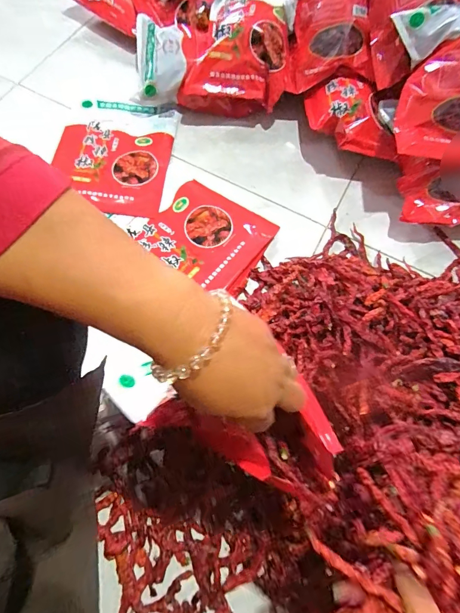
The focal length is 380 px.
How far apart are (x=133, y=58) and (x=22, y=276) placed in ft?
3.037

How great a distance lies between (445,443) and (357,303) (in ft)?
0.729

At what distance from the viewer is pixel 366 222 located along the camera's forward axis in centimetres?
77.3

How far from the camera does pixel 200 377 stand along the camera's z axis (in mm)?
241

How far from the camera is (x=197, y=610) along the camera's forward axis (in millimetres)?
539

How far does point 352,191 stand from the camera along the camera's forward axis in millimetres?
788

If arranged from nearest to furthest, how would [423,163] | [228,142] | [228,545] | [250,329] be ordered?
1. [250,329]
2. [228,545]
3. [423,163]
4. [228,142]

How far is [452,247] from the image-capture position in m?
0.751

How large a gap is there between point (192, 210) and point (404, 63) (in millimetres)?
496

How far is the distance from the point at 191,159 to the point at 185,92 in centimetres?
14.4

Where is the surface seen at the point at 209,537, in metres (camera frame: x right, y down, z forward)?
(-0.029, 0.330, 0.555)

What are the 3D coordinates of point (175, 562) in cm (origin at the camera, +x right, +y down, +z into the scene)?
(-7.9, 37.2, 56.6)

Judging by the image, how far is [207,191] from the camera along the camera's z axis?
0.790 m

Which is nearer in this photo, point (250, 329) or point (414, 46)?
point (250, 329)

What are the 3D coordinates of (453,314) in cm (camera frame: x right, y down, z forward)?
(33.0, 1.1, 55.8)

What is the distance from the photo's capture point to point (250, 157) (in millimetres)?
831

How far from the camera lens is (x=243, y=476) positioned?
58.4cm

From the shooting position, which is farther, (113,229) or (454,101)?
(454,101)

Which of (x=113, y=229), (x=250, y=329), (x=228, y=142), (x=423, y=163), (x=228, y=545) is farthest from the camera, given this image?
(x=228, y=142)

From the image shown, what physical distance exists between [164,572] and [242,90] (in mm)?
873

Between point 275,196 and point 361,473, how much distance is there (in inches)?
22.42

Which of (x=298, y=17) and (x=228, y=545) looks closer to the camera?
(x=228, y=545)

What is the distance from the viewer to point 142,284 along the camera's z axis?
0.739 ft
